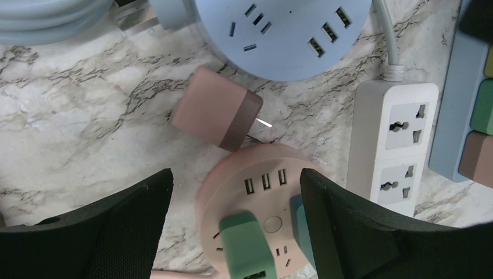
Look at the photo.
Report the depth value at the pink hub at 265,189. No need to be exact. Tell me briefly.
Estimated at 18 cm.
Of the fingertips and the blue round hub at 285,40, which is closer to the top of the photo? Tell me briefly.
The blue round hub at 285,40 is closer to the top edge than the fingertips.
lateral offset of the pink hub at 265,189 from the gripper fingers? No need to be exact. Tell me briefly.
Should be 2 cm to the right.
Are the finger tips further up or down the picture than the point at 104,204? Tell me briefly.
In the picture, the finger tips appear further up.
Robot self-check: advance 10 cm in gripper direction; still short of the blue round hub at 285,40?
Nope
